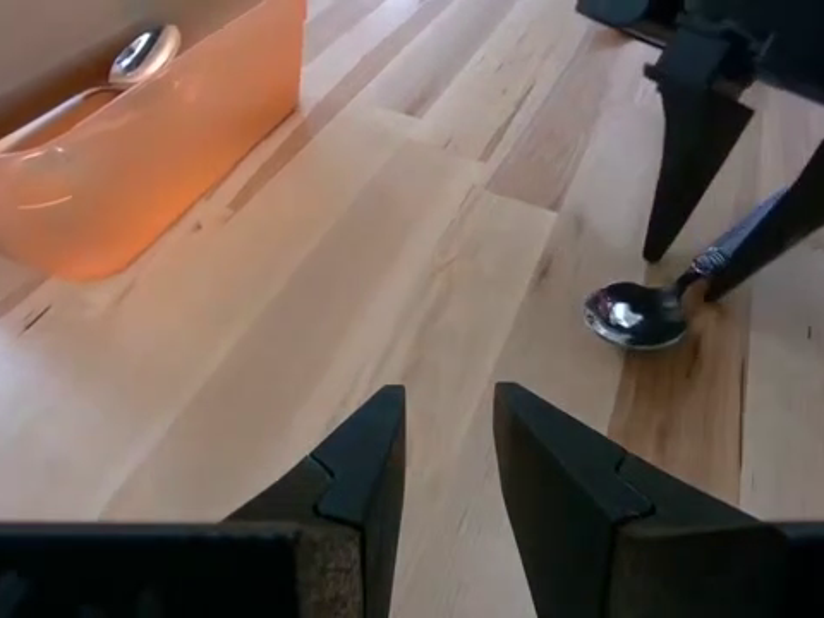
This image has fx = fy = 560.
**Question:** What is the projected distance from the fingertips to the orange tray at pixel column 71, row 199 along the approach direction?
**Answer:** 10.0 centimeters

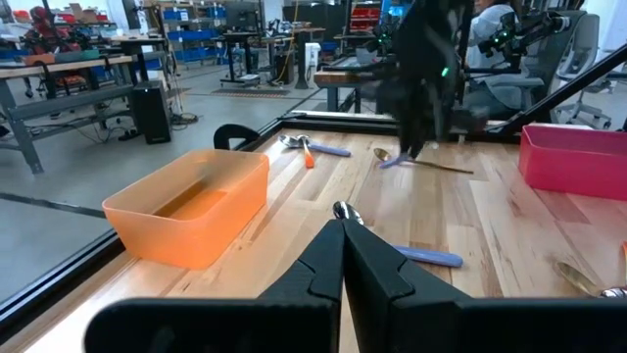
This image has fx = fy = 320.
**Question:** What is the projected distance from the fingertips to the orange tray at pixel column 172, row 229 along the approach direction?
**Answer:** 17.7 centimeters

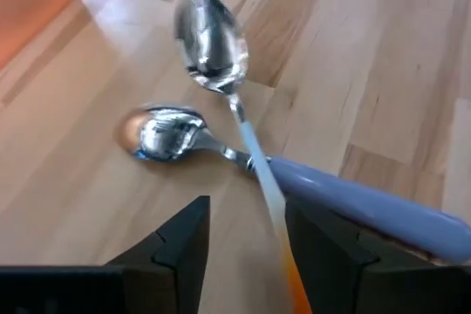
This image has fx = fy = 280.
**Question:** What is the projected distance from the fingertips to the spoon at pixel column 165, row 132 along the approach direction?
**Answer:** 3.6 centimeters

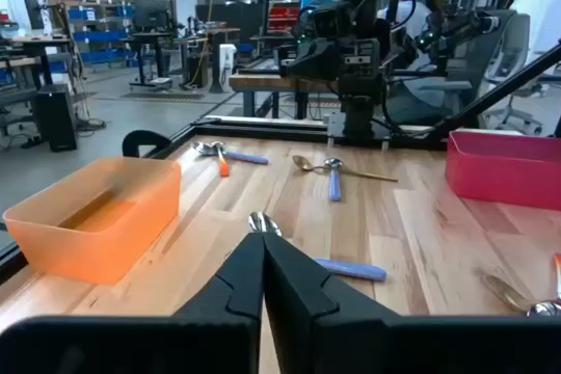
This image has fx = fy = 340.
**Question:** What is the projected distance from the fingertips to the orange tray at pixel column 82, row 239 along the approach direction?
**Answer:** 17.5 centimeters

